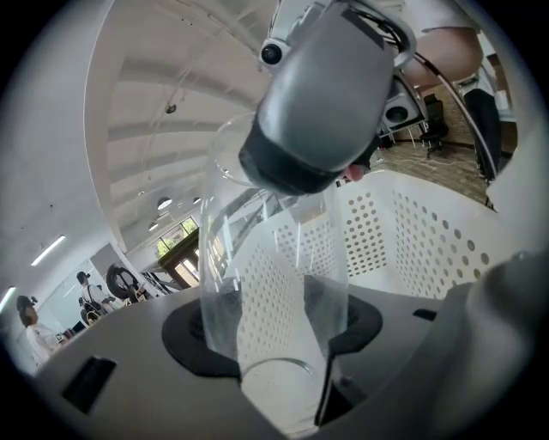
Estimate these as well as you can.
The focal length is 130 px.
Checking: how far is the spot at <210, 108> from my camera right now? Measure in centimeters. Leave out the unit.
299.5
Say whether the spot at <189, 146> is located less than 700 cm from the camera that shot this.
Yes
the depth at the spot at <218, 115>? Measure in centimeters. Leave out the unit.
354.6
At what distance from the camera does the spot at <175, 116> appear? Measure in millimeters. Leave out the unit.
2377
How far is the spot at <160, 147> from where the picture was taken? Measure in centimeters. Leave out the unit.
294.2
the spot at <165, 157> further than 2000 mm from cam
Yes
